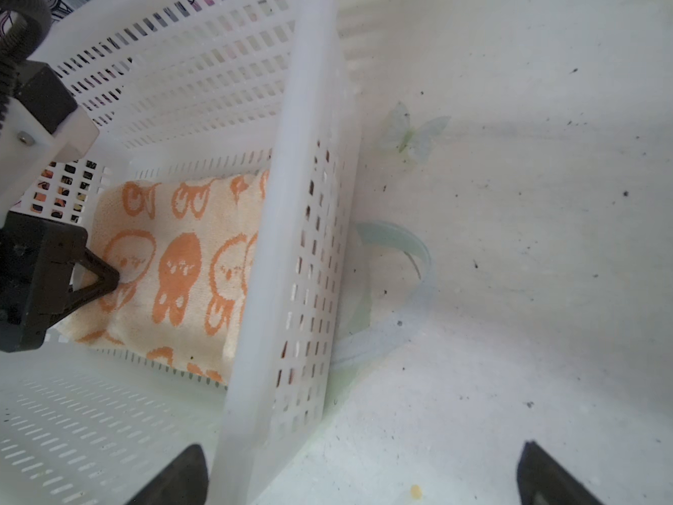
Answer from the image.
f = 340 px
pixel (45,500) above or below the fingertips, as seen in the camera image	below
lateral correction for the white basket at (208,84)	left
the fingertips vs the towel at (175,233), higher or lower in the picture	lower
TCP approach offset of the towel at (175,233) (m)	0.180
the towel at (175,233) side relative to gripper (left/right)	left
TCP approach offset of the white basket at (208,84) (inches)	8.3
